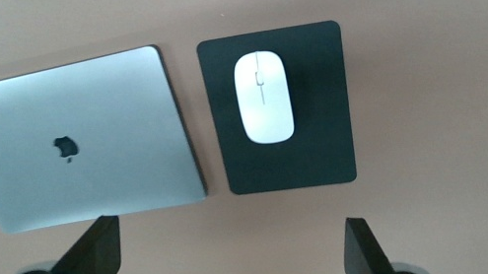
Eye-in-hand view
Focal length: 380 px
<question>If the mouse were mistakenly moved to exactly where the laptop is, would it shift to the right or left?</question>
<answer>left</answer>
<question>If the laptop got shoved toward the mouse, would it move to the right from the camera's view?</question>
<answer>yes</answer>
